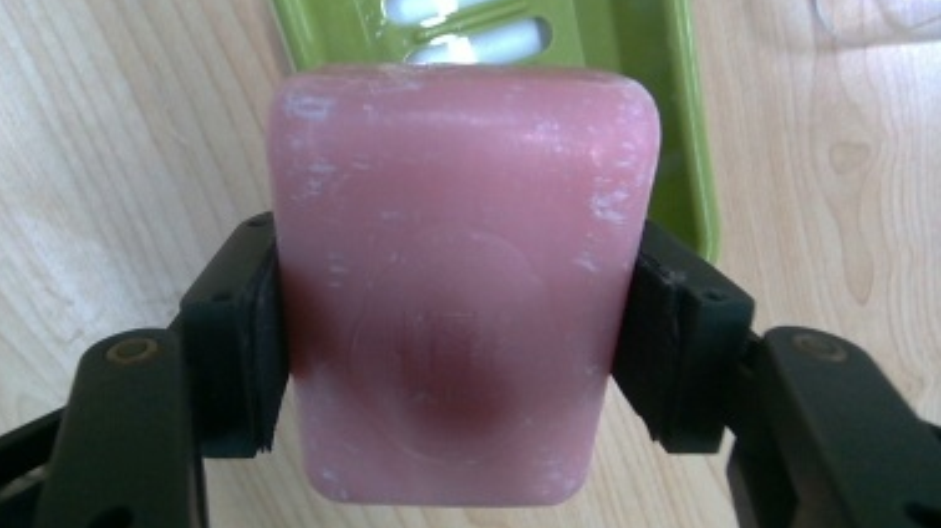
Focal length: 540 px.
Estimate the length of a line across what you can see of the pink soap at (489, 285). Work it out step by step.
True size ≈ 4.7 cm
Endpoints: (285, 285), (626, 285)
Size in the image = 626 - 285 = 341 px
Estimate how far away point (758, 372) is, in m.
0.067
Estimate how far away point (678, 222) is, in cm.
14.6
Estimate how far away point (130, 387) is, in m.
0.060
